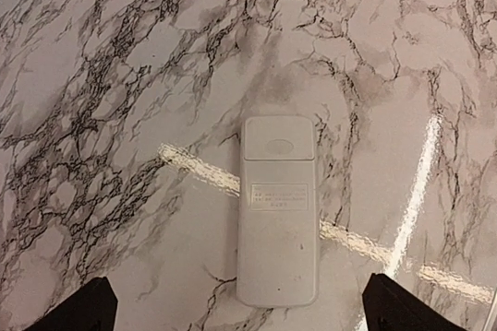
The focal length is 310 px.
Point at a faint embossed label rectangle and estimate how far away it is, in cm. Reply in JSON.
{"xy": [268, 196], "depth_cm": 20.3}
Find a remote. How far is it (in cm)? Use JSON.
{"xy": [278, 218], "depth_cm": 19.8}
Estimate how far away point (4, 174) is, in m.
0.249
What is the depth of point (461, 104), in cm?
22.9
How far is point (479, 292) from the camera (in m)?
0.173
